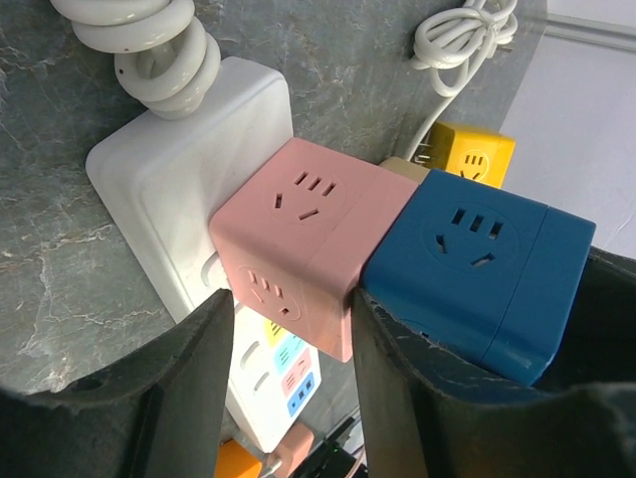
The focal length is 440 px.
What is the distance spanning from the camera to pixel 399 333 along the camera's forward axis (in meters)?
0.100

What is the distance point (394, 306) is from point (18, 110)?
123 millimetres

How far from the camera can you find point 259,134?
0.165 m

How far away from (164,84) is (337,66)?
141 mm

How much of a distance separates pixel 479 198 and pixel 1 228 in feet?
0.500

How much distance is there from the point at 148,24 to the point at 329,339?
117mm

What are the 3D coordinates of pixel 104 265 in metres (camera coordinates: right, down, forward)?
(-0.085, 0.010, 0.168)

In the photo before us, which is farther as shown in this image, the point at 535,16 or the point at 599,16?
the point at 599,16

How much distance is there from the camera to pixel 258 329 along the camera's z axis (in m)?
0.229

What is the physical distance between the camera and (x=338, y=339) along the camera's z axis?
0.156 metres

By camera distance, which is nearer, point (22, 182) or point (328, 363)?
point (22, 182)

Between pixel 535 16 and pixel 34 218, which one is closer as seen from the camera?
pixel 34 218

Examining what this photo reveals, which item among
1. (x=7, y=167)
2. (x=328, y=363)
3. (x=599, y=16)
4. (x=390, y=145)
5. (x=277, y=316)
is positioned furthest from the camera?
(x=599, y=16)

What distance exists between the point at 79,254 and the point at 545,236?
0.159 meters

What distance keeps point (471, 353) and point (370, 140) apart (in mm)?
232

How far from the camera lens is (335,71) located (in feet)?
0.818

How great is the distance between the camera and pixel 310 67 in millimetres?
227

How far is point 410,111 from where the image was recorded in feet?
1.228

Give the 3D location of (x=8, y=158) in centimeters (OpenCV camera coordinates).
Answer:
(-9.0, -2.3, 12.1)

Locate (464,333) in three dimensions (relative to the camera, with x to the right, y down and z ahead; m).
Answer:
(0.041, 0.026, 0.123)

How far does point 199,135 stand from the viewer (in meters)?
0.143

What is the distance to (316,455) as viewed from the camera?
0.645 metres

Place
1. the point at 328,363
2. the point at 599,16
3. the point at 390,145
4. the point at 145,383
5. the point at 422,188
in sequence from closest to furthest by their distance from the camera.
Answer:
the point at 145,383 < the point at 422,188 < the point at 390,145 < the point at 328,363 < the point at 599,16
